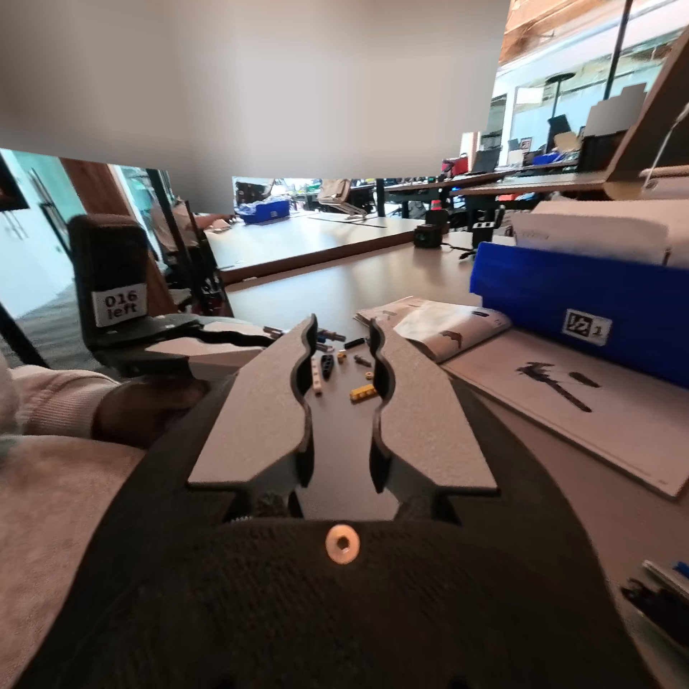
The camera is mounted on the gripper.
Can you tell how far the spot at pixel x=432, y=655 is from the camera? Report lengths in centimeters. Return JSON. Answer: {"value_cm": 3.9}
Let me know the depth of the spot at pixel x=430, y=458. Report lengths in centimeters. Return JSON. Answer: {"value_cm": 6.9}
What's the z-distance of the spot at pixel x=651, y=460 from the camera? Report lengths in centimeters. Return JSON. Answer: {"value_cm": 19.5}
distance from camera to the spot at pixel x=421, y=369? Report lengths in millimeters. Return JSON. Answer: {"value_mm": 97}
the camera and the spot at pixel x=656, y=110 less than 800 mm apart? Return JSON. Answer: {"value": true}
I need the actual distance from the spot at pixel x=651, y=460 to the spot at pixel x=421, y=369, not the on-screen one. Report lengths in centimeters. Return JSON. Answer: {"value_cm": 21.8}
